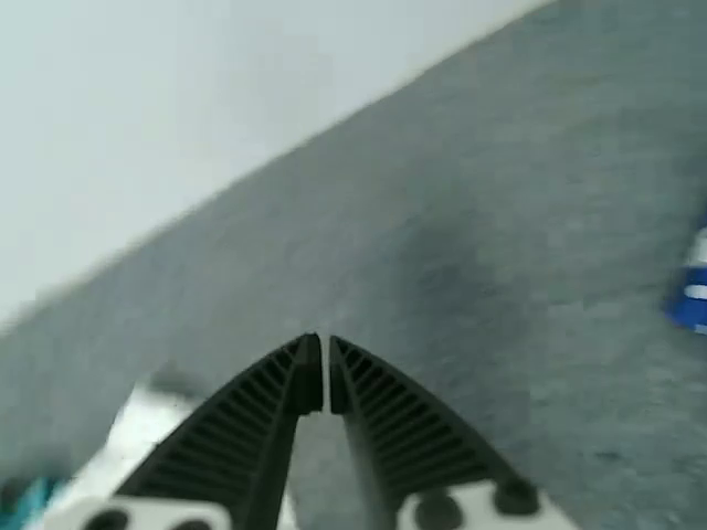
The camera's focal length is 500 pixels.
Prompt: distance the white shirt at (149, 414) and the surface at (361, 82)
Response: 0.321 m.

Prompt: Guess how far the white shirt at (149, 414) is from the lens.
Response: 0.373 m.

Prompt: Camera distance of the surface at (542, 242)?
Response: 0.370 m.

